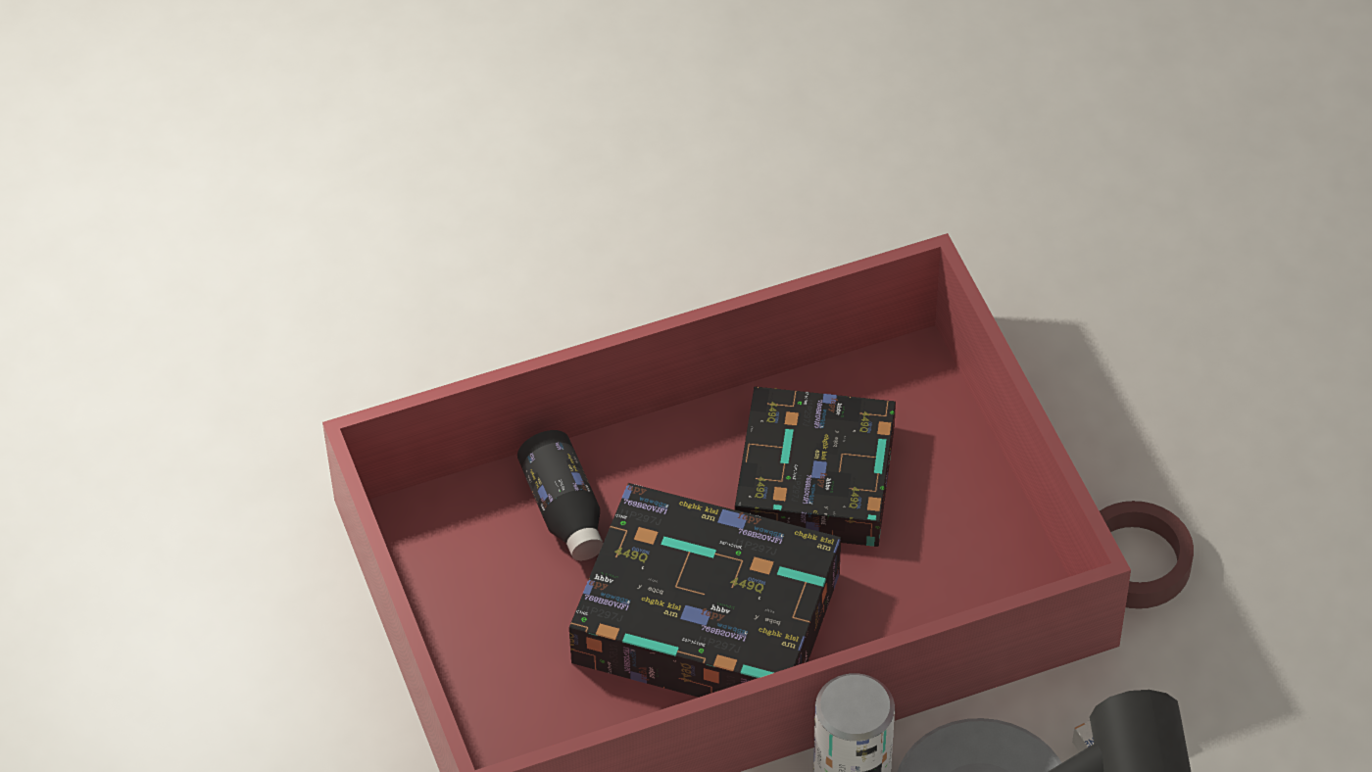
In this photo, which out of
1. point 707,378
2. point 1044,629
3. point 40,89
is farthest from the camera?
point 40,89

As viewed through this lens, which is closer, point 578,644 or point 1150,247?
point 578,644

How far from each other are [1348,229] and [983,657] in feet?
2.12

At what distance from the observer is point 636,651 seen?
3143 mm

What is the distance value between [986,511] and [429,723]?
0.55 metres

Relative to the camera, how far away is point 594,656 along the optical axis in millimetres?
3171

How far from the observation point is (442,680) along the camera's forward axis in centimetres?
318.4

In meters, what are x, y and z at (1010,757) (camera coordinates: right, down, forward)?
(0.279, 0.320, 3.122)

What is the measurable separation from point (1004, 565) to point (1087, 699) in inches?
6.08

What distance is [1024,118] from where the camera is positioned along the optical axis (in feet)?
11.72

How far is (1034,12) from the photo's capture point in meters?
3.66

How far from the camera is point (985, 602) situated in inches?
127.03

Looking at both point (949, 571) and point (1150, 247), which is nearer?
point (949, 571)

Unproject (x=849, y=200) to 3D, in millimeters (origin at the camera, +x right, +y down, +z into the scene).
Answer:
(158, -180, 3513)

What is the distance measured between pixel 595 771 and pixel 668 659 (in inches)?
5.65

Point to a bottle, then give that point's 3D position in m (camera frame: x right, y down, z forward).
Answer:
(562, 492), at (-0.111, 0.095, 3.243)

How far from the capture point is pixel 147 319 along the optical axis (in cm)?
343.5

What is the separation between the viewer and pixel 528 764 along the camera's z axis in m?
3.00
